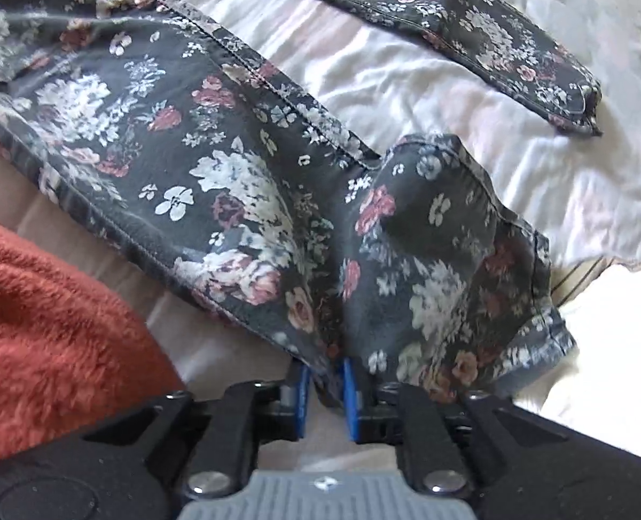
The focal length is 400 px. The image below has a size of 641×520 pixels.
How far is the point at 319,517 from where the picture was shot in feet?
0.157

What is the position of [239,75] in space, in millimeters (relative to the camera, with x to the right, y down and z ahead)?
(-54, -122, 241)

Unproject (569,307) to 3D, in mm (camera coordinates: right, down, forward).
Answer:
(180, 33, 248)

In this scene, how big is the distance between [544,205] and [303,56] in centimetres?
22.2

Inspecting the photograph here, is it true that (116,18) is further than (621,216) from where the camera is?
No

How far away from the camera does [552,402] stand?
20.8 centimetres

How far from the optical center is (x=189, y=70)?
0.739 feet

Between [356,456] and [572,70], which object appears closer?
[356,456]

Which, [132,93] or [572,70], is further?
[572,70]

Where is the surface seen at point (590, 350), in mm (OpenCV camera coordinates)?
(182, 60, 220)

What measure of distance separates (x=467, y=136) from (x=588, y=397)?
0.683 ft

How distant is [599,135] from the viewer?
30.3cm

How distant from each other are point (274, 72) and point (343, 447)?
241 millimetres

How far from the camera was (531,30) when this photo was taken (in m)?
0.335

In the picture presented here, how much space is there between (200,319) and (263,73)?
0.164m

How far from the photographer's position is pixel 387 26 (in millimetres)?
293

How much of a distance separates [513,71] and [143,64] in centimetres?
31.6

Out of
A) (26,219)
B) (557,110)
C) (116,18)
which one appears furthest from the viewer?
(557,110)

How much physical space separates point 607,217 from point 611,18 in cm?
43.1

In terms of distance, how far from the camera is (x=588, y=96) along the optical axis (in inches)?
11.78

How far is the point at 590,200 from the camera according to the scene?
30.5cm

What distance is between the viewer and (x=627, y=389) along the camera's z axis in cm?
19.4

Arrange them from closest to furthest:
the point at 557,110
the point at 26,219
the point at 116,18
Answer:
the point at 26,219 < the point at 116,18 < the point at 557,110
